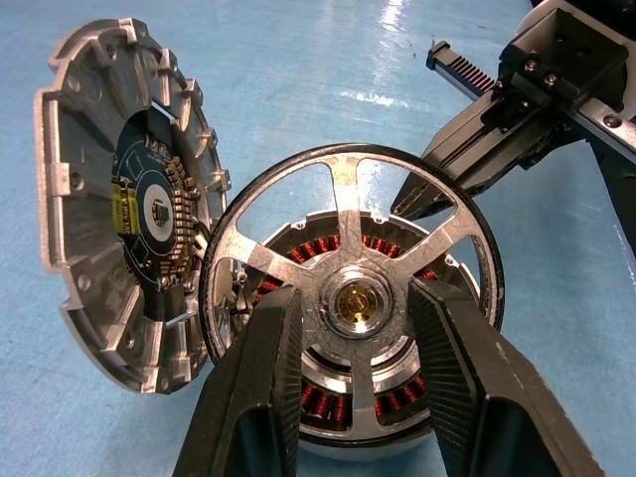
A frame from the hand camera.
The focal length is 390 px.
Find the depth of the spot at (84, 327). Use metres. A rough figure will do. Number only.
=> 0.08
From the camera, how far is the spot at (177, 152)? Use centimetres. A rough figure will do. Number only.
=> 12
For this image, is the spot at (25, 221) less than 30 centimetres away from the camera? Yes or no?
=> Yes
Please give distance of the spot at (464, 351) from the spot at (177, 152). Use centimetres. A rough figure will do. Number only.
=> 10
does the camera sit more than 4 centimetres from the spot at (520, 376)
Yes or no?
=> Yes
